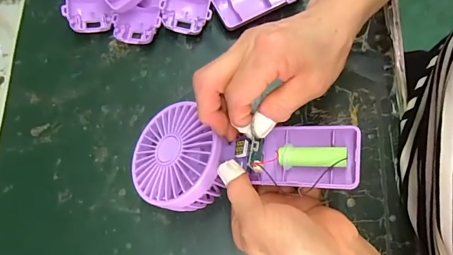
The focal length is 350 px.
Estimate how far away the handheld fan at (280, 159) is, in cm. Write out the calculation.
Edge pixels: (132, 156), (359, 156)
True size ~ 17.6 cm
Size in the image = 359 - 132 = 227 px
Distance = focal length * true size / size in the image = 350 * 17.6 / 227 = 27.1 cm
